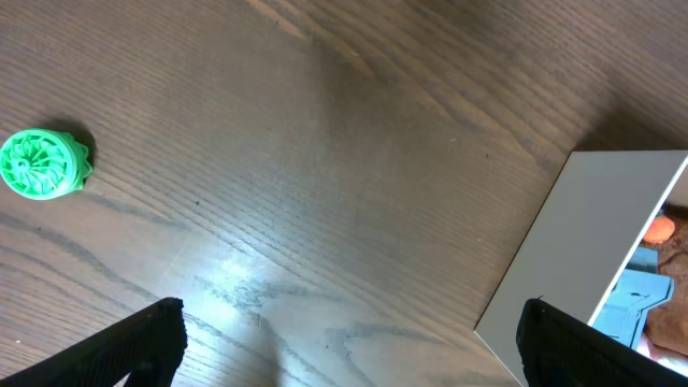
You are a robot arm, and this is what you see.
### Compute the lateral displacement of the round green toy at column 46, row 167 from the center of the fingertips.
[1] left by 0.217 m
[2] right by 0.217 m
[1]

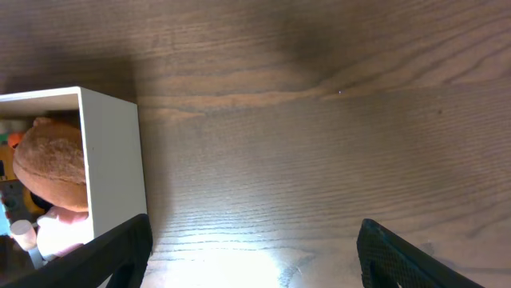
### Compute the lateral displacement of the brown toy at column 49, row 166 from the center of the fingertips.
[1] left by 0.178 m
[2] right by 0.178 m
[1]

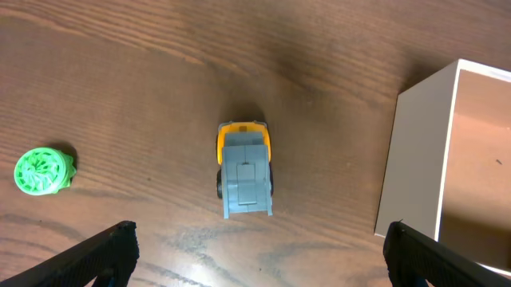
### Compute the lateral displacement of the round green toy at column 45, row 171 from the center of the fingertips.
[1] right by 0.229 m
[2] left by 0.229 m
[2]

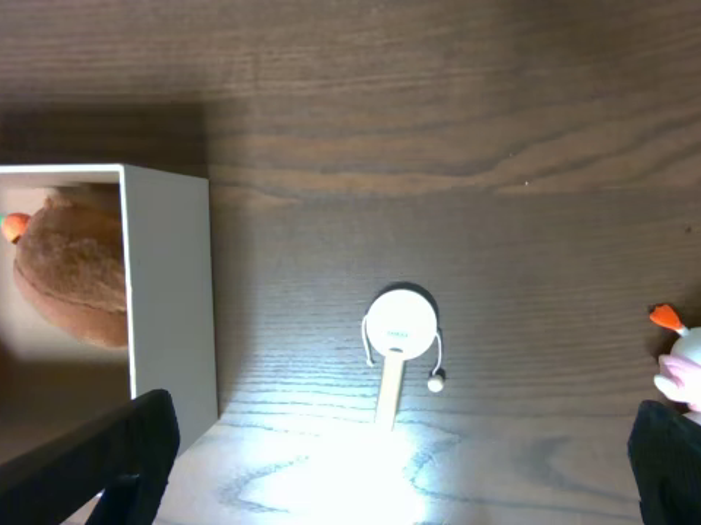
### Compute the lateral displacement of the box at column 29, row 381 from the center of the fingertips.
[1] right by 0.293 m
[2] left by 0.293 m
[2]

